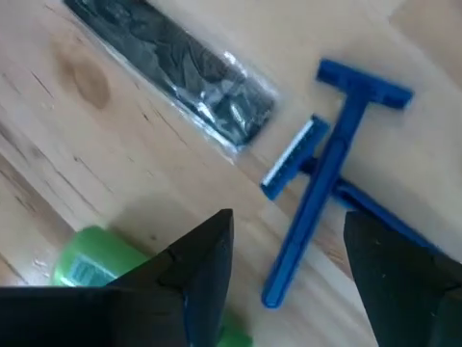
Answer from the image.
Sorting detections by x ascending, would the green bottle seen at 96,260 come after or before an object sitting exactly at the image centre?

before

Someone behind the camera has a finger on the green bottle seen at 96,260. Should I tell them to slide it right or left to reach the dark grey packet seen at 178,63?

right

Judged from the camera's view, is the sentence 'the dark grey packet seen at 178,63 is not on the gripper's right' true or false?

true

